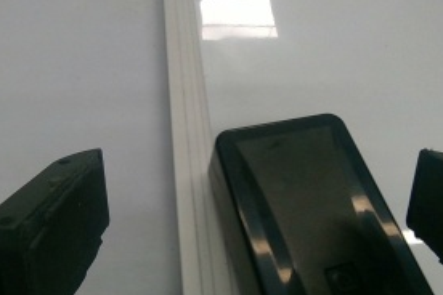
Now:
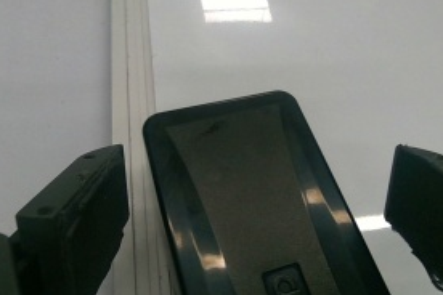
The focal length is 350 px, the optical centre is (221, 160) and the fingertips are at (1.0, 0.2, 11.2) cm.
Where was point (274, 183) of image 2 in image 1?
[330, 194]
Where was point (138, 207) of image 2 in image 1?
[200, 211]
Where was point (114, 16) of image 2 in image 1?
[169, 39]
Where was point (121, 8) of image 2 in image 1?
[174, 32]
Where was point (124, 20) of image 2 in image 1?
[178, 43]
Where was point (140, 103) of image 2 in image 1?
[196, 118]
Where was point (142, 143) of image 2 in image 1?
[202, 154]
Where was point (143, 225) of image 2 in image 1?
[205, 227]
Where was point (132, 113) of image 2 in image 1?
[189, 126]
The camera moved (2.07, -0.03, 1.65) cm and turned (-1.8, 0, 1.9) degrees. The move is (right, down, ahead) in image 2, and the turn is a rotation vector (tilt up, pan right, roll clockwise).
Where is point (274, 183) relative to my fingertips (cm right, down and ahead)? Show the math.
Same point in image 1: (330, 194)
Lens distortion: small
Without the rotation = (330, 194) rotated by (1.8, 0, -1.9) degrees = (331, 179)
Disparity in x = 331 - 274 = 57 px
Pixels from centre = 331 - 221 = 110 px
Depth = (focal length · move right - pixels from centre · move ahead) / disparity = (350 · 2.07 - 110 · 1.65) / 57 = (724.5 - 181.5) / 57 = 543 / 57 = 9.5 cm
Right of the camera = (x - centre x) · depth / focal length = (274 - 221) · 9.5 / 350 = 1.4 cm
Down from the camera = (y - centre y) · depth / focal length = (183 - 160) · 9.5 / 350 = 0.6 cm
Offset = (right, down, depth) - fingertips = (1.4, 0.6, 9.5) - (1.0, 0.2, 11.2) = (0.4, 0.4, -1.7) cm
Between the fingers? yes
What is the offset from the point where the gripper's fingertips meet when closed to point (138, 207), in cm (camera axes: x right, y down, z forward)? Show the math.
Same point in image 1: (200, 211)
Lens distortion: small
Without the rotation = (200, 211) rotated by (1.8, 0, -1.9) degrees = (202, 200)
Disparity in x = 202 - 138 = 64 px
Pixels from centre = 202 - 221 = -19 px
Depth = (focal length · move right - pixels from centre · move ahead) / disparity = (350 · 2.07 - (-19) · 1.65) / 64 = (724.5 - (-31.35)) / 64 = 755.85 / 64 = 11.8 cm
Right of the camera = (x - centre x) · depth / focal length = (138 - 221) · 11.8 / 350 = -2.8 cm
Down from the camera = (y - centre y) · depth / focal length = (207 - 160) · 11.8 / 350 = 1.6 cm
Offset = (right, down, depth) - fingertips = (-2.8, 1.6, 11.8) - (1.0, 0.2, 11.2) = (-3.8, 1.4, 0.6) cm
Between the fingers? maybe
